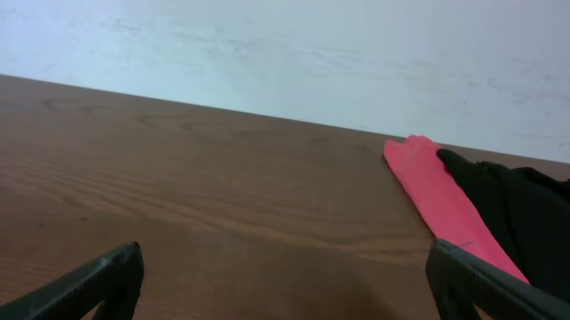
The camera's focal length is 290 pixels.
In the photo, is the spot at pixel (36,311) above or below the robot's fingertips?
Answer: below
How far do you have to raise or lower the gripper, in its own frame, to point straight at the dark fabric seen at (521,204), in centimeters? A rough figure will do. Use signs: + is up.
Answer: -14
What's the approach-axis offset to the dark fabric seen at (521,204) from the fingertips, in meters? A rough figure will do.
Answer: 0.25
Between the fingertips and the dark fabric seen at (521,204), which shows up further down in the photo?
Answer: the fingertips
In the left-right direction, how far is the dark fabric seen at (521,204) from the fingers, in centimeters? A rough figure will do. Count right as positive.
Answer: 32
